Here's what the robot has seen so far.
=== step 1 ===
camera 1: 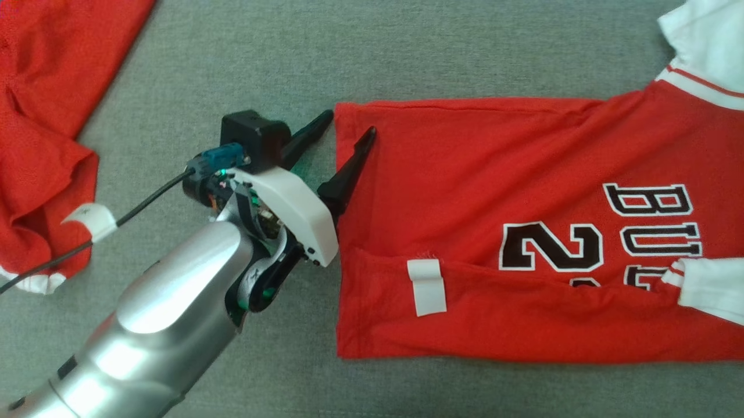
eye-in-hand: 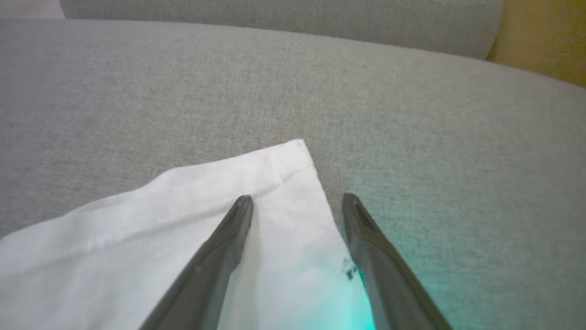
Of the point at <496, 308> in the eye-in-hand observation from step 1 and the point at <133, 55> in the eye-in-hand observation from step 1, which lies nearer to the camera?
The point at <496, 308> in the eye-in-hand observation from step 1.
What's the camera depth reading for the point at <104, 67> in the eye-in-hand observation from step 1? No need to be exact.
135 mm.
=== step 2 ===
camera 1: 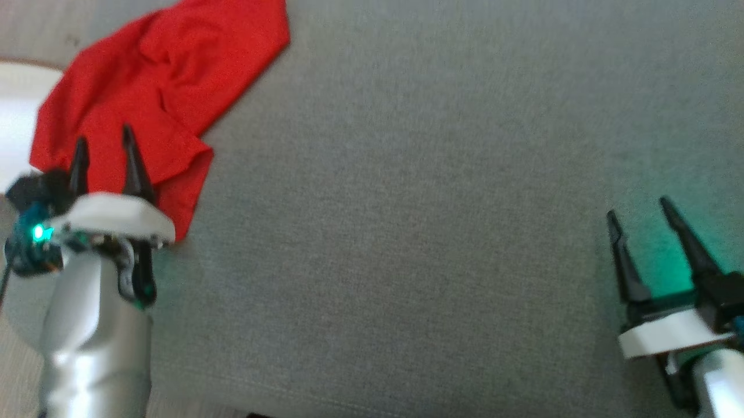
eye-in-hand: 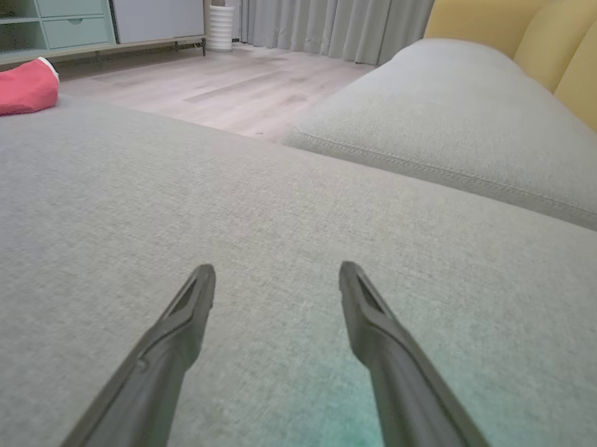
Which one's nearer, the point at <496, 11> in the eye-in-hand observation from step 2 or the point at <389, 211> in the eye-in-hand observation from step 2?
The point at <389, 211> in the eye-in-hand observation from step 2.
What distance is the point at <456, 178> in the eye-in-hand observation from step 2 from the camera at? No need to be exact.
447 mm.
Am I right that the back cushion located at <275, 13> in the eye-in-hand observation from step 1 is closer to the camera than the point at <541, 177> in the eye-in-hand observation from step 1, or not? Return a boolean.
False
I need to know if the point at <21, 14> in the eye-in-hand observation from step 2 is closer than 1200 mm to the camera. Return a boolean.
False
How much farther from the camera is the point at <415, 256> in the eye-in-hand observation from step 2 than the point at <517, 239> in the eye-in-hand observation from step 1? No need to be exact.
85 mm.
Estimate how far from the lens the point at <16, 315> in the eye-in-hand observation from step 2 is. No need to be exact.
119 mm.
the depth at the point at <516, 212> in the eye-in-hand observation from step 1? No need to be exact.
106 mm.
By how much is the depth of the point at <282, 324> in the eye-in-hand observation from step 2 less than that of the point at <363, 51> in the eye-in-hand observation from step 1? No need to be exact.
21 mm.
